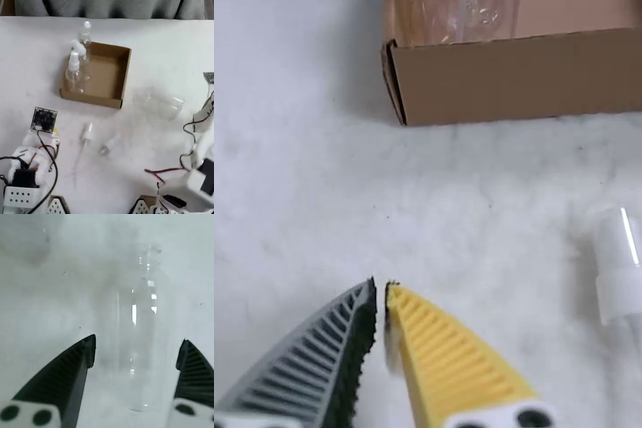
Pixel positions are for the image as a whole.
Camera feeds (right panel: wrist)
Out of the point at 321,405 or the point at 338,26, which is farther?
the point at 338,26

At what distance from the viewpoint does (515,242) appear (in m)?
0.17

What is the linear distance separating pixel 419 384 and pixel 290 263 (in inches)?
4.05

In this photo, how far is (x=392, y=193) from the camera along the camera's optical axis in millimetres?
184

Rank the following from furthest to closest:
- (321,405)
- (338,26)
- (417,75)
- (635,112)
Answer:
(338,26)
(635,112)
(417,75)
(321,405)

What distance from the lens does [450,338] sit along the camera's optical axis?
10.3cm

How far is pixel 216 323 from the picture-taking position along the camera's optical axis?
0.16m

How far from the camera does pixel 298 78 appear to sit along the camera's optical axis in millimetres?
217

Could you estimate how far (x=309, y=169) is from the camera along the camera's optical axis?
0.631 ft

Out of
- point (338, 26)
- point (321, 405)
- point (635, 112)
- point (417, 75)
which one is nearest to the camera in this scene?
point (321, 405)

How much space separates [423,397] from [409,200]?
0.11 m

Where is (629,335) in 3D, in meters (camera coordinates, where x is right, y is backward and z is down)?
(0.074, -0.154, 0.045)

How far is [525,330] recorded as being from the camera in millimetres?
156

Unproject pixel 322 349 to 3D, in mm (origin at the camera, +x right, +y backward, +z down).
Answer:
(-25, -95, 32)

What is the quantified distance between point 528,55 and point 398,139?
2.76 inches

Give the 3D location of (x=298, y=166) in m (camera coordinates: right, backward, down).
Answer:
(-0.063, -0.193, -0.023)

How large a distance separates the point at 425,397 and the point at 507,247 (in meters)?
0.09

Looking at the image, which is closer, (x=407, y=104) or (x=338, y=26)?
(x=407, y=104)

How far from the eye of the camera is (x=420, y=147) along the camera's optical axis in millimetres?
193

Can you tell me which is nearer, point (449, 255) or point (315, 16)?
point (449, 255)

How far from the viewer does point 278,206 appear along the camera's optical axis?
0.606ft

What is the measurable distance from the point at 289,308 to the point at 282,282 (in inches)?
0.47

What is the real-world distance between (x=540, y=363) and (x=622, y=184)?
8.4 cm
